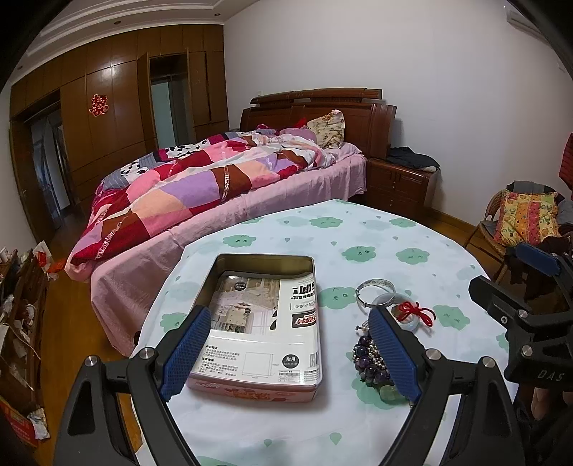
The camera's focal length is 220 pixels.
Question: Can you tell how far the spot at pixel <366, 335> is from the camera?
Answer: 23.6 centimetres

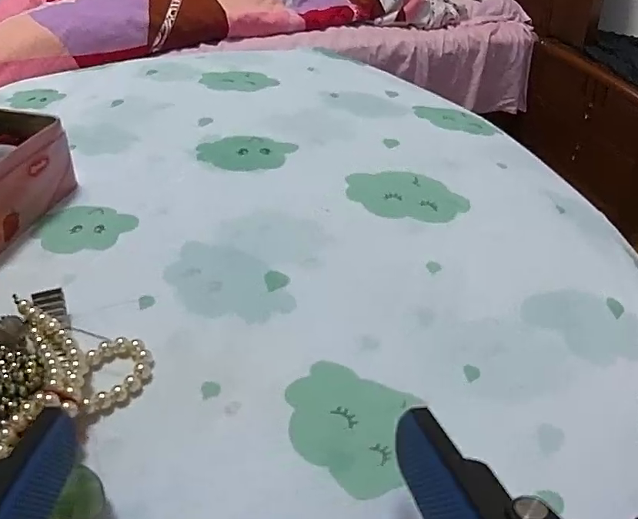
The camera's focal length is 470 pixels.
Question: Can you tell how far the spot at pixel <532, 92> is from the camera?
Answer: 141.6 centimetres

